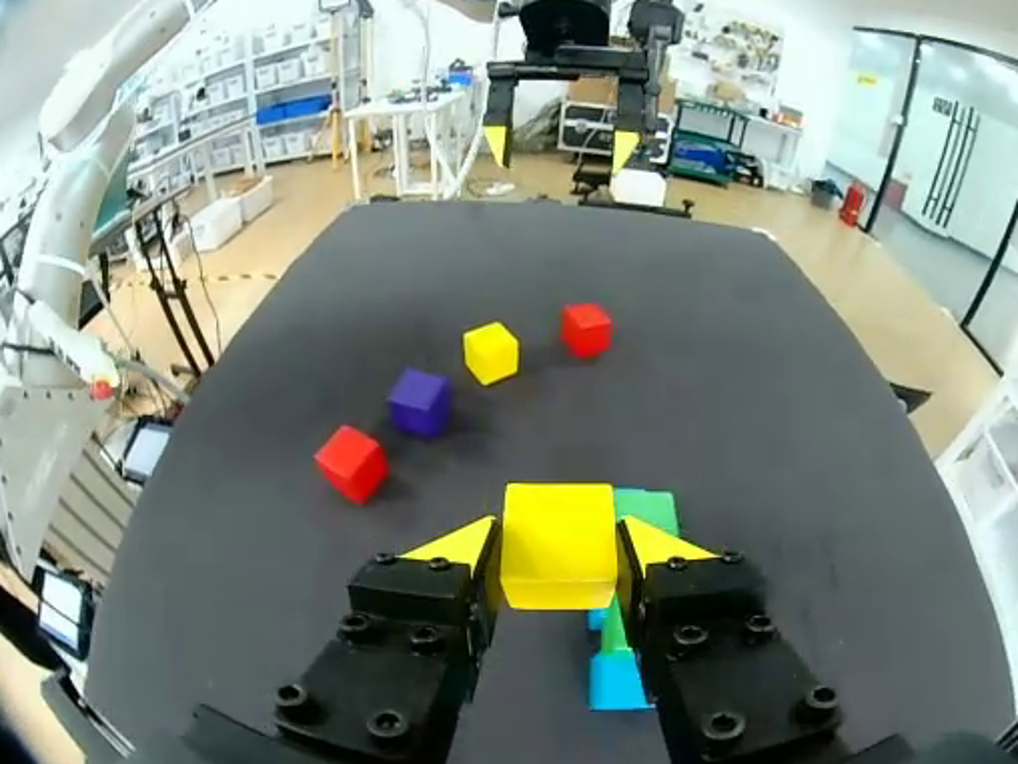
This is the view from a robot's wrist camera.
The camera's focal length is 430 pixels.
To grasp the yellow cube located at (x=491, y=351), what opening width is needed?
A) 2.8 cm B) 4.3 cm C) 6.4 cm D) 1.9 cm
B

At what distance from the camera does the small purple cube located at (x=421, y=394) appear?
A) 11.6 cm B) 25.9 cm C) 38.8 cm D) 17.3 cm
B

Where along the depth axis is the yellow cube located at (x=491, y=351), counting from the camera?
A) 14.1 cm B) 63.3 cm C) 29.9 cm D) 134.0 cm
C

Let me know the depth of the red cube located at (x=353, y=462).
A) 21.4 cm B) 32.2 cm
A

